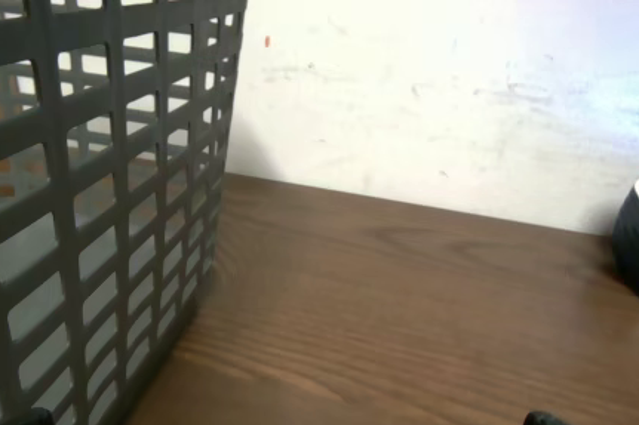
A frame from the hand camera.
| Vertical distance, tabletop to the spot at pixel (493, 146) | 8.2 cm. |
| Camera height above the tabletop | 24.3 cm. |
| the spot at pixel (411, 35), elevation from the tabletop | 18.4 cm. |
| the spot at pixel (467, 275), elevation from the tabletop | 0.0 cm. |
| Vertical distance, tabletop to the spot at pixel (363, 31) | 18.2 cm. |
